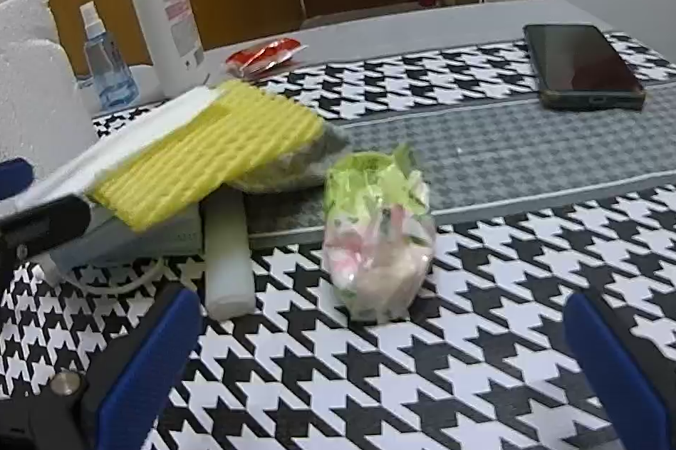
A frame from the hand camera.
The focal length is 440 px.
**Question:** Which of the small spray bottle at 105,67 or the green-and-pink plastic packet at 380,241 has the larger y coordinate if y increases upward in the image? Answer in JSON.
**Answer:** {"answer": "the small spray bottle"}

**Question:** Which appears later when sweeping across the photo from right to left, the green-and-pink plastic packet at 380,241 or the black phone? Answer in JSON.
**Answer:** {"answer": "the green-and-pink plastic packet"}

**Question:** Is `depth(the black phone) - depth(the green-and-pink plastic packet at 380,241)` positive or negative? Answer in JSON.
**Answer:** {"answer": "positive"}

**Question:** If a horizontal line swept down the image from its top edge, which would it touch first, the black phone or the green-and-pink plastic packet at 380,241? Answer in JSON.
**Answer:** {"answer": "the black phone"}

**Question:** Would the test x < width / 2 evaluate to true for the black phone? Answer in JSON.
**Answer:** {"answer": "no"}

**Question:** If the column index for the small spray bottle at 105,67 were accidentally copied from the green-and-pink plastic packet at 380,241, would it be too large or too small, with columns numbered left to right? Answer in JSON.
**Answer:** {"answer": "too large"}

